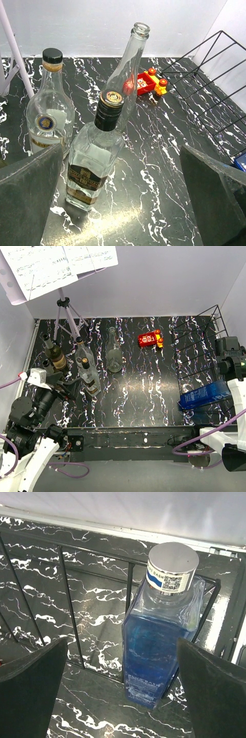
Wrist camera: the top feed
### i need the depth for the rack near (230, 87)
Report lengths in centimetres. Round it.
89 cm

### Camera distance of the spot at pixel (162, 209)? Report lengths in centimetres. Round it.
45 cm

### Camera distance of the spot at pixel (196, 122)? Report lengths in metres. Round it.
0.69 m

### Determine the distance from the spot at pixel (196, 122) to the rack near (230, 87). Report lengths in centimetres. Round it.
34 cm

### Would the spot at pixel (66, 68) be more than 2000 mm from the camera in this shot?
no

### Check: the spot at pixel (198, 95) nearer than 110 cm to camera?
yes

